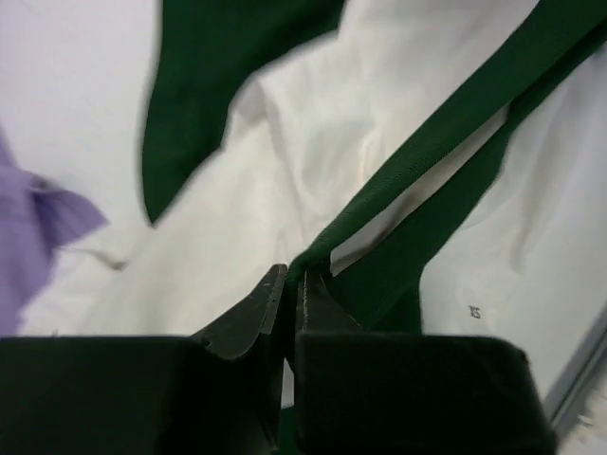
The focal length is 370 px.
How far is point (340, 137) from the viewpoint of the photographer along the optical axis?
178 millimetres

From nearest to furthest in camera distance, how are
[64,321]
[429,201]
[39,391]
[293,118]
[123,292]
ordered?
[39,391]
[429,201]
[293,118]
[123,292]
[64,321]

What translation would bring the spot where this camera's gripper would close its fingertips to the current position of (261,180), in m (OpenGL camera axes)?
(-0.020, 0.047, -0.068)

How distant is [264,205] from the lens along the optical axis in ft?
0.70

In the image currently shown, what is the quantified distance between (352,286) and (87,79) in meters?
0.25

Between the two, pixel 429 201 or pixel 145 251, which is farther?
pixel 145 251

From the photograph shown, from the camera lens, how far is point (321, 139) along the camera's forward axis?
178mm

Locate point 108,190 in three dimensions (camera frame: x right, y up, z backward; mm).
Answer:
(-145, 31, -270)

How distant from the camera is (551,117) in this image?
0.21 metres

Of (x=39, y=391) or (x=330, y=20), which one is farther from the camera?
(x=330, y=20)

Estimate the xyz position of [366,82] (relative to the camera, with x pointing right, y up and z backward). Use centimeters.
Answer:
(3.0, 7.3, -18.1)

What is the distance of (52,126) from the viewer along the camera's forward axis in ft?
0.90

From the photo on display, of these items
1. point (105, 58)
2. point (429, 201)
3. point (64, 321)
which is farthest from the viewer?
point (105, 58)

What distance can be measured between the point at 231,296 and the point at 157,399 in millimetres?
170

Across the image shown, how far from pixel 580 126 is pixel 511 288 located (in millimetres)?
101

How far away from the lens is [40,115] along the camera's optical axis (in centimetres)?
27.4

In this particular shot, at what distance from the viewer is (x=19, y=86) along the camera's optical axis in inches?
10.82

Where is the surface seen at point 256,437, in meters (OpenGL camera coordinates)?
(-0.011, -0.044, -0.080)

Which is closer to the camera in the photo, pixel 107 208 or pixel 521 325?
pixel 521 325

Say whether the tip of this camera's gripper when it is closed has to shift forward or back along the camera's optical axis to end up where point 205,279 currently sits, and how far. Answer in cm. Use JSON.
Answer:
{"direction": "forward", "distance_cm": 5.8}

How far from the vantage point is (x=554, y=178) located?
214mm

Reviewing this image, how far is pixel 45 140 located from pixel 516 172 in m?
0.33

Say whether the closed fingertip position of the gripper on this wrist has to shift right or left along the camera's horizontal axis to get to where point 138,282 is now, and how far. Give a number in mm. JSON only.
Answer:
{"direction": "left", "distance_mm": 88}

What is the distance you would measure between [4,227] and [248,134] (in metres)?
0.21

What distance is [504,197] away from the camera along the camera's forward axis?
218 mm

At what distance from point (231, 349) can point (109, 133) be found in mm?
254

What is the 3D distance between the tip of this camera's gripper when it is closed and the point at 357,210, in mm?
37
